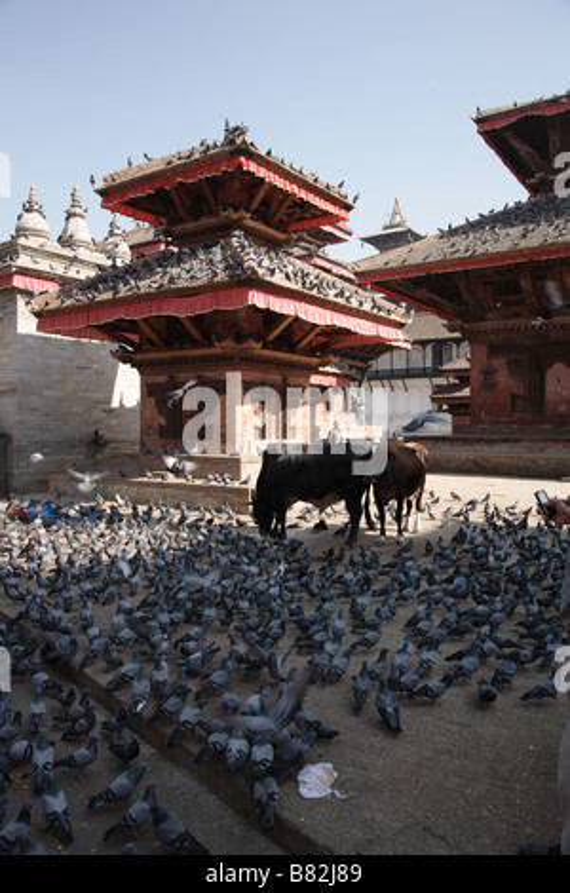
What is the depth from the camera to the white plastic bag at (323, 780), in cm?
310.5
